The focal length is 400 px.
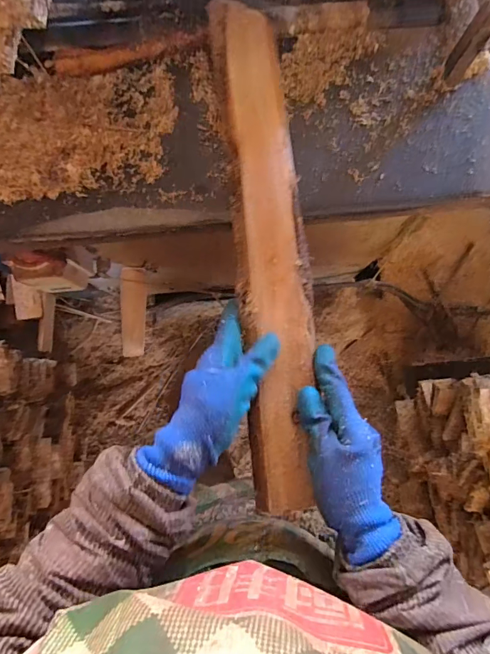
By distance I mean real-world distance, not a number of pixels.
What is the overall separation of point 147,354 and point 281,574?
3.441ft

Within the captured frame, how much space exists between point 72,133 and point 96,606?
452mm

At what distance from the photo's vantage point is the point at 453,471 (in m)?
0.818

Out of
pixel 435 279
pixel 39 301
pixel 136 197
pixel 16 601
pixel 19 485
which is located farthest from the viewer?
pixel 435 279

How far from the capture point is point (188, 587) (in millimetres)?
262

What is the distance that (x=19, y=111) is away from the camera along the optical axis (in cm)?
45.7

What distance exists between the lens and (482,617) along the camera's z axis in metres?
0.318

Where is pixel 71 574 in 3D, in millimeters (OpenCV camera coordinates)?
(-125, 179, 304)

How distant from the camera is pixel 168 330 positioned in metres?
1.263

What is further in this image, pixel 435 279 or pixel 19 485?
pixel 435 279

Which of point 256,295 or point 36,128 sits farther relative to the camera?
point 36,128

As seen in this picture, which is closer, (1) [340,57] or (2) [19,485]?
(1) [340,57]

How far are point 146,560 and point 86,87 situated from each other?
49.8 centimetres

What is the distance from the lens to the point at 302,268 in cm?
41.1

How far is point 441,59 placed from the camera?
1.520ft

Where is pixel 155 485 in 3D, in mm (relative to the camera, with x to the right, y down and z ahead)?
(-71, 126, 329)

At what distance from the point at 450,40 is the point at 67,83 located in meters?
0.468

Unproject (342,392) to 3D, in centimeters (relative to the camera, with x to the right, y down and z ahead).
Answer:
(9.2, 6.1, 37.2)

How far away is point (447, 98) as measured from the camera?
46.1 cm

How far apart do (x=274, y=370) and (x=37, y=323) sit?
0.824 meters

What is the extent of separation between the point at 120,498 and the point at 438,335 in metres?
1.263

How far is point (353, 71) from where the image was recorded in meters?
0.464

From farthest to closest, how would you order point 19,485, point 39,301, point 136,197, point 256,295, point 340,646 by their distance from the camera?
point 39,301, point 19,485, point 136,197, point 256,295, point 340,646
